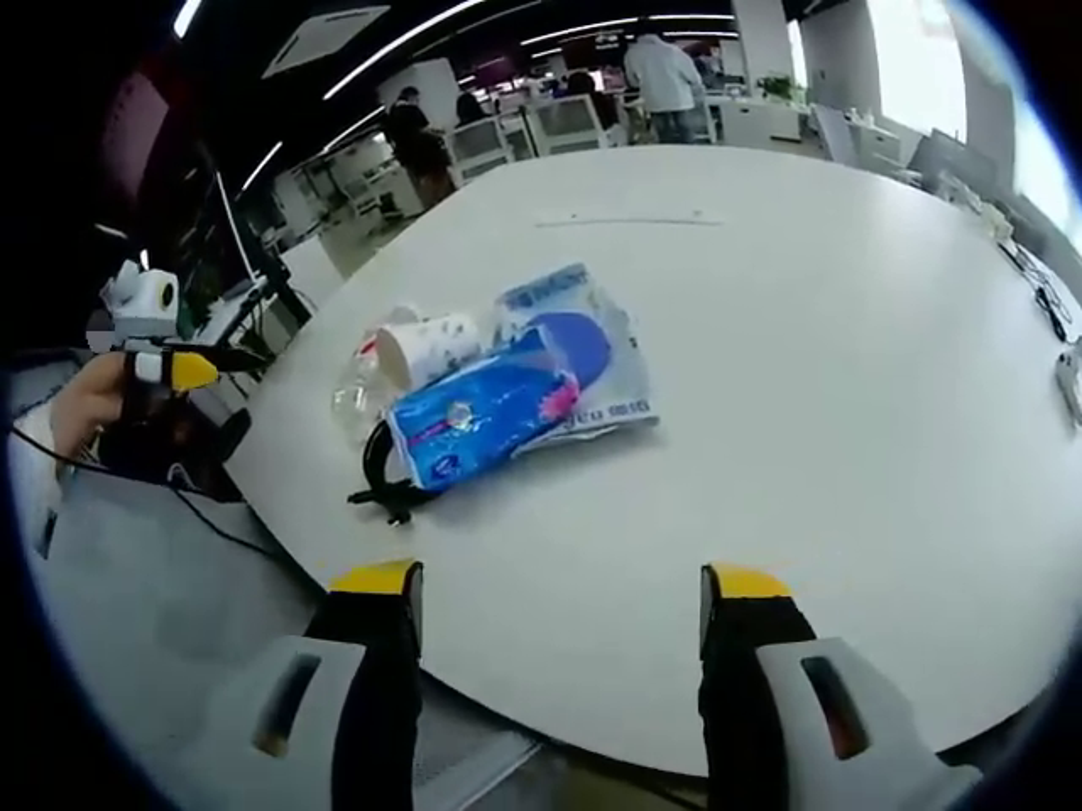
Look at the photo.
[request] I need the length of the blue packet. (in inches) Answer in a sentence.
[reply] Measured along its longest side, the blue packet is about 5.3in.
